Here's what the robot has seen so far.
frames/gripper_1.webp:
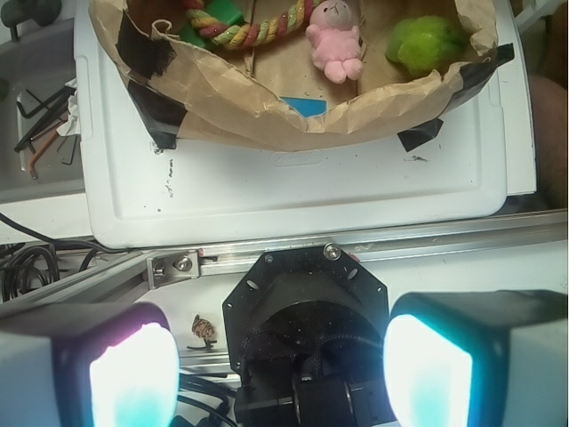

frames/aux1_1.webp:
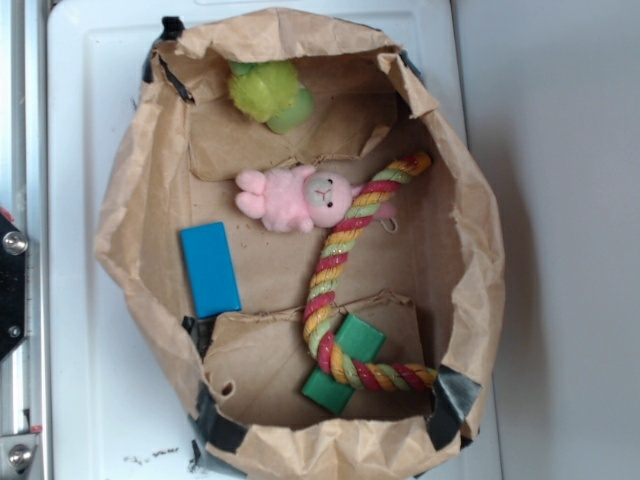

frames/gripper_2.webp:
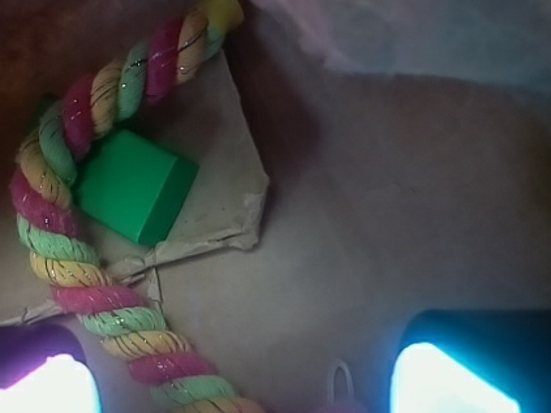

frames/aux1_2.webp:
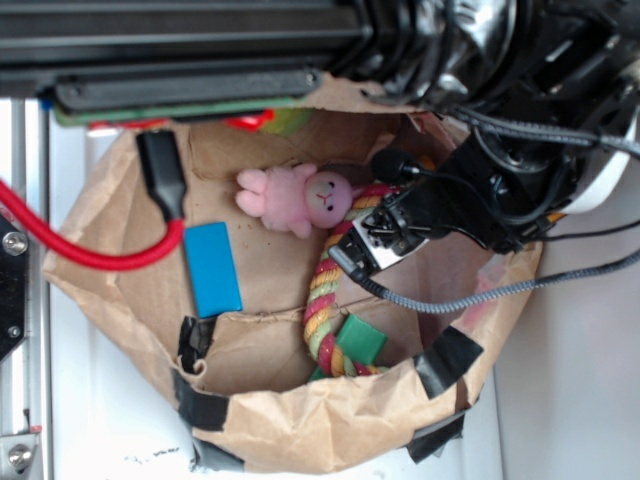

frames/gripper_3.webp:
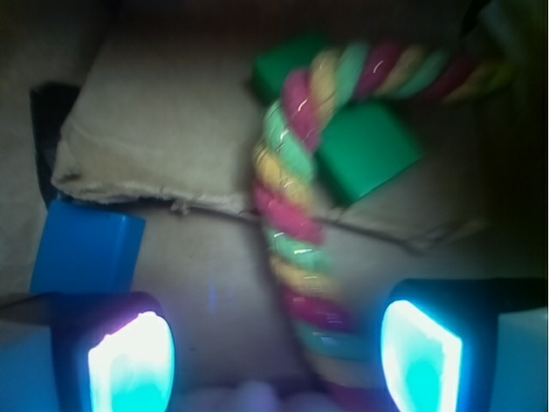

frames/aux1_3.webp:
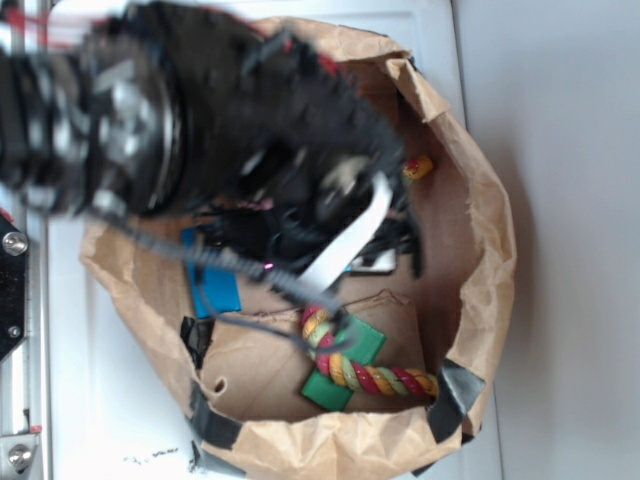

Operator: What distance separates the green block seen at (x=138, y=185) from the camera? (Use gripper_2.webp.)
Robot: 12.2 cm
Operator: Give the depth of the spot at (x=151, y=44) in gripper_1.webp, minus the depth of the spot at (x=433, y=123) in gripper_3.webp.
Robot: 3.7 cm
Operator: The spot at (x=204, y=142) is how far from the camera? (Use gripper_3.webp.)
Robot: 11.6 cm
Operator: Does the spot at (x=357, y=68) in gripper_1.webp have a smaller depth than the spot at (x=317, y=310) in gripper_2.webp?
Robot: no
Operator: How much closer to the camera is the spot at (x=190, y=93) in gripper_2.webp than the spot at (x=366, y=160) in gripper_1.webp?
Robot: 15.6 cm
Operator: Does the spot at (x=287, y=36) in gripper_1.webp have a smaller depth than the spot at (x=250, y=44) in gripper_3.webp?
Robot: no
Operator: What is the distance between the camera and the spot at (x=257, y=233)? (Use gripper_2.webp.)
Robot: 12.8 cm
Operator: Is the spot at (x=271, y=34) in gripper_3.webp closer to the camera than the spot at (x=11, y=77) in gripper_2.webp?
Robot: yes
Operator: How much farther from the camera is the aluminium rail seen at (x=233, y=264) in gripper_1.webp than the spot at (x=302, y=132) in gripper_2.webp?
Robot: 18.2 cm
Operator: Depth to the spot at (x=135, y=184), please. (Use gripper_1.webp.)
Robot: 30.7 cm
